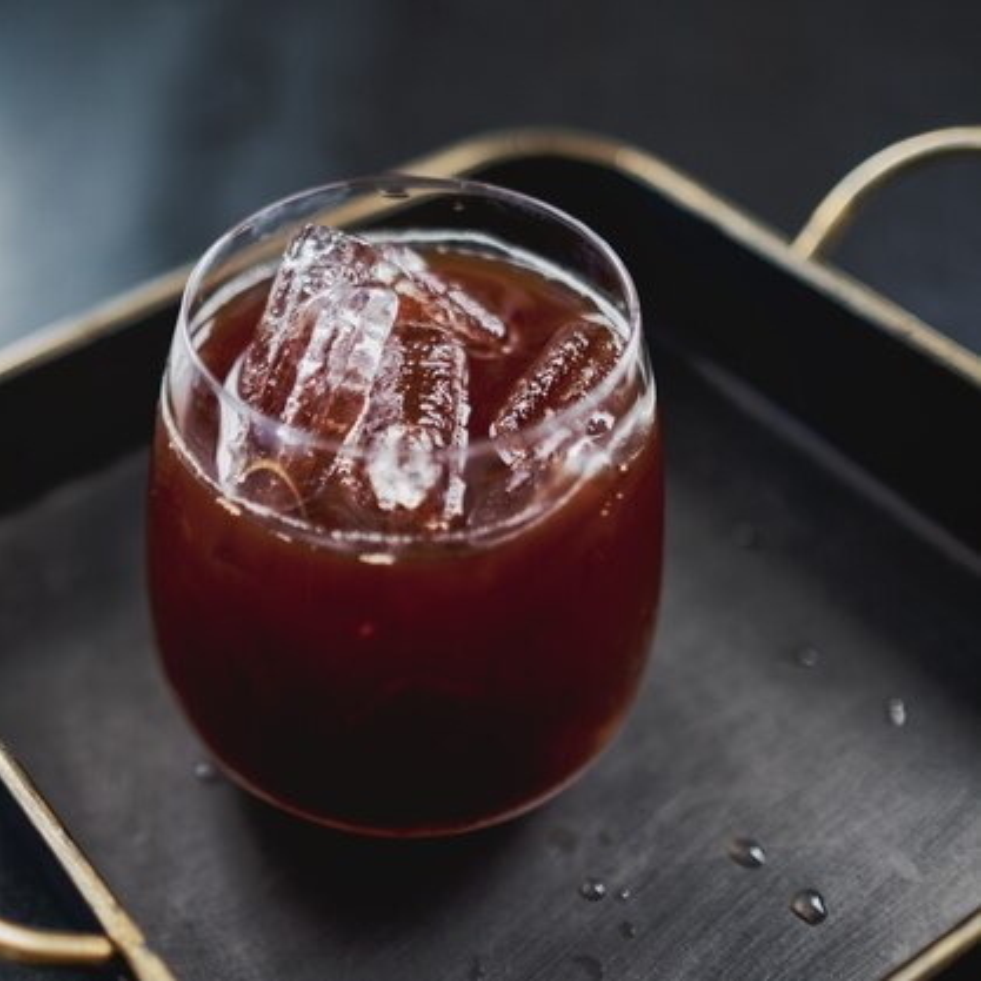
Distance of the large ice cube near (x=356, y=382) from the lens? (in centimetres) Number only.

45.2

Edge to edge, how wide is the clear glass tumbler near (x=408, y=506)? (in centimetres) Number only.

9.0

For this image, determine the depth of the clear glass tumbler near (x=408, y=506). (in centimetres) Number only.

43.2

